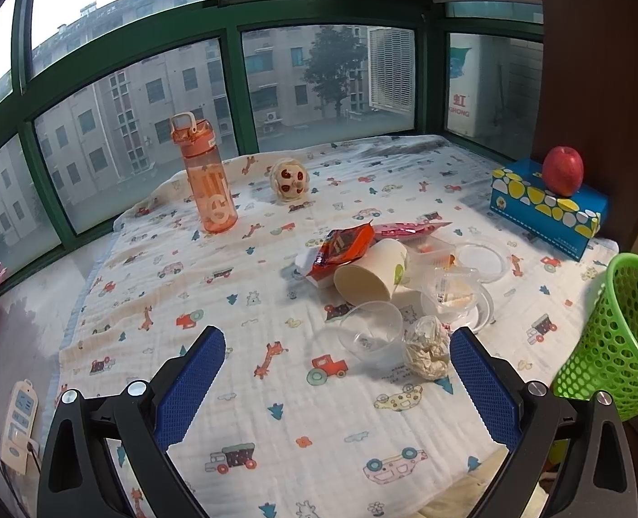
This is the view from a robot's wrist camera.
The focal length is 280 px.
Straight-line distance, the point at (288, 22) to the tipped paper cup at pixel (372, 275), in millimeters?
Just about 661 millimetres.

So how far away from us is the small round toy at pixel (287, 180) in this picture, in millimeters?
The small round toy at pixel (287, 180) sits about 540 millimetres away.

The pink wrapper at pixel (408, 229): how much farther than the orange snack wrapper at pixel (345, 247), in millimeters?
100 millimetres, approximately.

